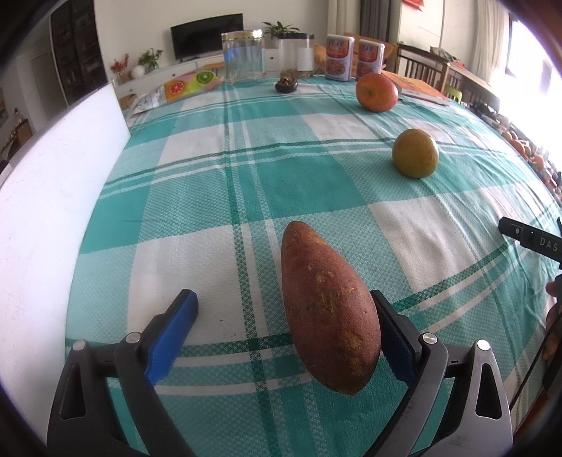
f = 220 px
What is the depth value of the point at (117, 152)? 0.219 m or so.
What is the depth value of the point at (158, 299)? 0.113 m or so.
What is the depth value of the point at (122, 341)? 0.061 m or so.
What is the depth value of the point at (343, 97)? 0.320 m or so.
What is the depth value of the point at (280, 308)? 0.112 m or so.
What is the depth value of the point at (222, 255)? 0.132 m or so.
